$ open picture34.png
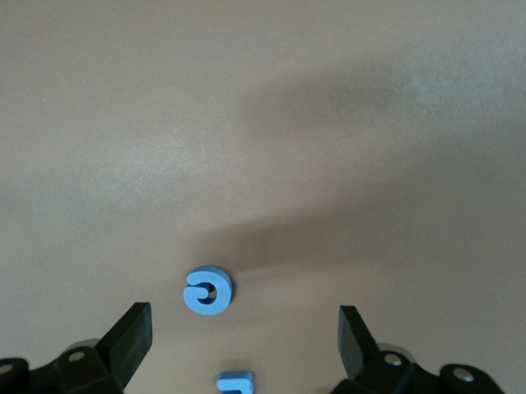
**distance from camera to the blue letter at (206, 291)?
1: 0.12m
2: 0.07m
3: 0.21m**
3

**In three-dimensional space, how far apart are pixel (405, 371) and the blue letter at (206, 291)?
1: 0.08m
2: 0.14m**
2

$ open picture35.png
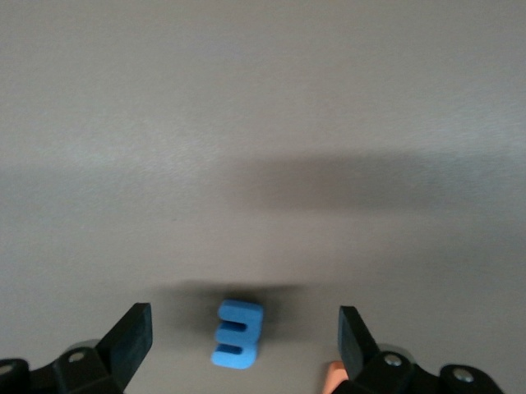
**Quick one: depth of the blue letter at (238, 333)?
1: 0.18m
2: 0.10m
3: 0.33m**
1

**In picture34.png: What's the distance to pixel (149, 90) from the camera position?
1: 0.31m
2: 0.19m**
2

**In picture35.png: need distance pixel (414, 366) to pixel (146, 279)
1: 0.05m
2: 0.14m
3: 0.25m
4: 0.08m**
2

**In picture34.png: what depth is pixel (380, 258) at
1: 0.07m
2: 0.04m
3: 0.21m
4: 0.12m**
3

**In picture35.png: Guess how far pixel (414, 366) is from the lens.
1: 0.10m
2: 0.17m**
1

